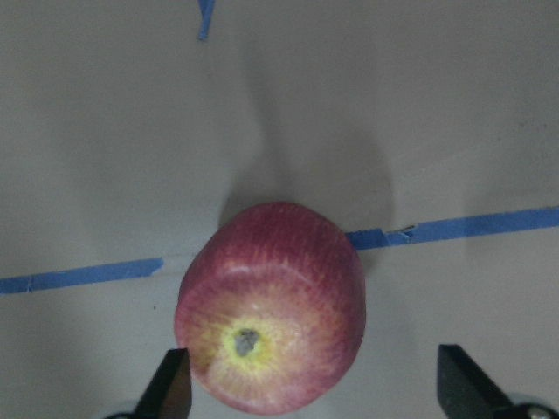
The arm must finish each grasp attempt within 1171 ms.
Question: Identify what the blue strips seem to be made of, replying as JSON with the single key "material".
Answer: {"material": "tape"}

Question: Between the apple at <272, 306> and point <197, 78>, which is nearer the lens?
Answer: apple at <272, 306>

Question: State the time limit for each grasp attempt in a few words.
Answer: 1171 ms

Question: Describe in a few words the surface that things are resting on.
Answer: A flat, plain grey surface

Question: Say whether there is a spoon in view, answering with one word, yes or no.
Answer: No

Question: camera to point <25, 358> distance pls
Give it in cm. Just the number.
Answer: 24.2

